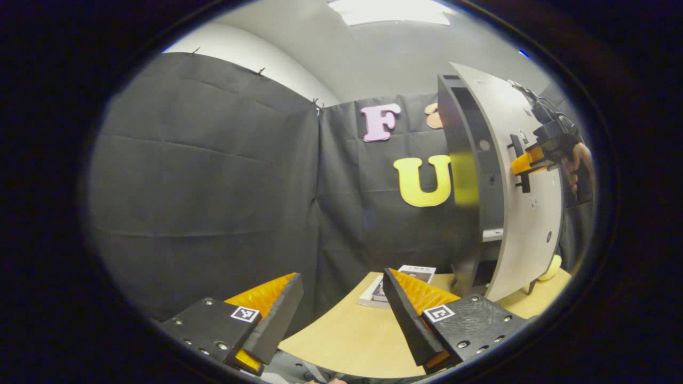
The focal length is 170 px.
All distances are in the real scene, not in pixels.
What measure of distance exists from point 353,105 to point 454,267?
4.363ft

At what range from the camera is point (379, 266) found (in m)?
0.955

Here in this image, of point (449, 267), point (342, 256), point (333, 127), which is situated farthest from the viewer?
point (333, 127)

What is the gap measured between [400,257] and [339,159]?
2.653 feet

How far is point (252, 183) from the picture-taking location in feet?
2.339

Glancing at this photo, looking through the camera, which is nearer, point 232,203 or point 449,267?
point 232,203

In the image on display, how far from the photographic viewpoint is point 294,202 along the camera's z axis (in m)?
0.946

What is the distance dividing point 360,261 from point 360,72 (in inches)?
100.92

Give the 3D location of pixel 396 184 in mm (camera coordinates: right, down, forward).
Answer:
(331, -67, 960)

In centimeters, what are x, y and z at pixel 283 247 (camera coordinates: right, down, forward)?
(-29.7, 31.5, 81.2)

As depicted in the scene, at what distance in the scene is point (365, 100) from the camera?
1.131m

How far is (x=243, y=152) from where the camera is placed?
2.215 feet

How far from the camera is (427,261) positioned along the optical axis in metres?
0.826

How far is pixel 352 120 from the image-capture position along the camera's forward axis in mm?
1118

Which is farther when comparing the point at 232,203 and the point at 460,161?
the point at 232,203

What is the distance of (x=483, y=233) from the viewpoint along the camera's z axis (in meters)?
0.336

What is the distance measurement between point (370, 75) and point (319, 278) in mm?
2770

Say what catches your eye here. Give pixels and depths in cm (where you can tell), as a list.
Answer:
- wooden worktop [346, 336]
- shelf [494, 233]
- cabinet [469, 176]: 41.0 cm
- book [375, 293]: 54.3 cm
